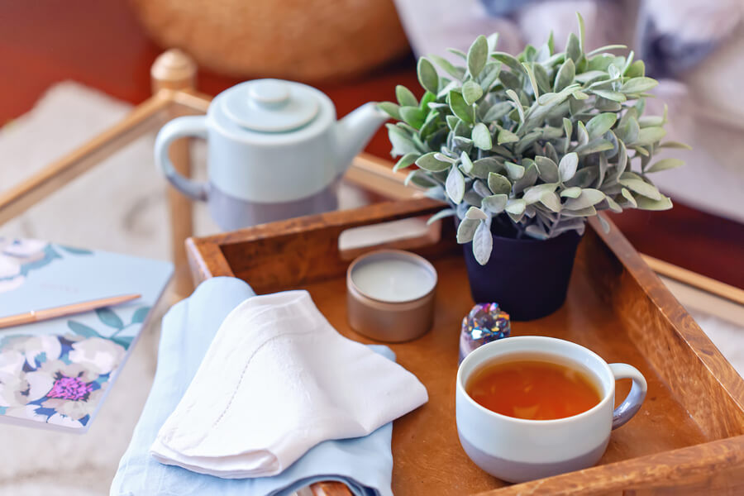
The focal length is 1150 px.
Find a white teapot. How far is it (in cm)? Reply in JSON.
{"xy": [269, 150], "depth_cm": 101.8}
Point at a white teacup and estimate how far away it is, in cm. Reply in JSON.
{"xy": [543, 436], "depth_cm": 74.9}
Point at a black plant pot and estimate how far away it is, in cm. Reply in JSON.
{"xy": [523, 273], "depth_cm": 89.6}
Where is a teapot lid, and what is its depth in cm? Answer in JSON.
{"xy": [270, 105], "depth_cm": 104.3}
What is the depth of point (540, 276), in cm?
90.0
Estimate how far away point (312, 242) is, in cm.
96.4
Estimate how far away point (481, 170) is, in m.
0.836
